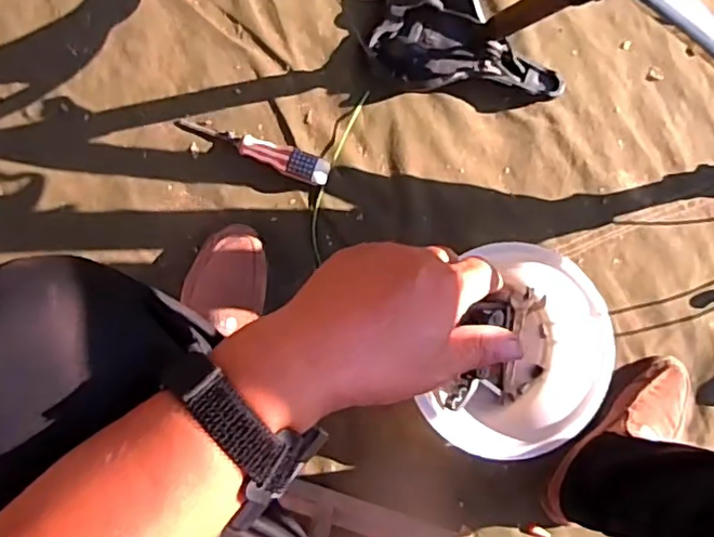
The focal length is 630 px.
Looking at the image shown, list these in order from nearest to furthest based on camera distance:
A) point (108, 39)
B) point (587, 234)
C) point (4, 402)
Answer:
point (4, 402)
point (108, 39)
point (587, 234)

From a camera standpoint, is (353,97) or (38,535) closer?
(38,535)

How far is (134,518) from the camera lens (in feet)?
0.884

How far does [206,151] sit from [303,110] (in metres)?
0.131

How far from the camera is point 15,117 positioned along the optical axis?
0.740 m

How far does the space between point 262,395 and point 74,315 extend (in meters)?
0.110

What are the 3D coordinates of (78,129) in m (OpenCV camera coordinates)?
(-0.334, -0.166, 0.758)

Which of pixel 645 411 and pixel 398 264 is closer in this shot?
pixel 398 264

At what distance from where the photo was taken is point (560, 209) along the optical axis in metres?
0.834

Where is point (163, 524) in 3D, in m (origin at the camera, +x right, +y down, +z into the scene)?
(-0.083, 0.110, 0.271)

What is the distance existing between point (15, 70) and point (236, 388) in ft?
2.096

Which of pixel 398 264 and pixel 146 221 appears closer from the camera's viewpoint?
pixel 398 264

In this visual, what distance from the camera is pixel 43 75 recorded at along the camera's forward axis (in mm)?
750

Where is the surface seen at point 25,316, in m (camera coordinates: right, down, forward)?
(-0.166, 0.024, 0.317)

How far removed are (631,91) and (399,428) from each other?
540mm

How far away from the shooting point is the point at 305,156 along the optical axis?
0.773 m

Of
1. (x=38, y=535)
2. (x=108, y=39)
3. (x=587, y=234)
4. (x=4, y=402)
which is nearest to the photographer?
(x=38, y=535)

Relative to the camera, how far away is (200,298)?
2.405 ft

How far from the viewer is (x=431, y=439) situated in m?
0.810

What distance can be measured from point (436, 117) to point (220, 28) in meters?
0.290

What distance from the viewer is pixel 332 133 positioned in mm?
798

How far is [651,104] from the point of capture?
84.8 centimetres

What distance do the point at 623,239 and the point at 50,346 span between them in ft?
2.398
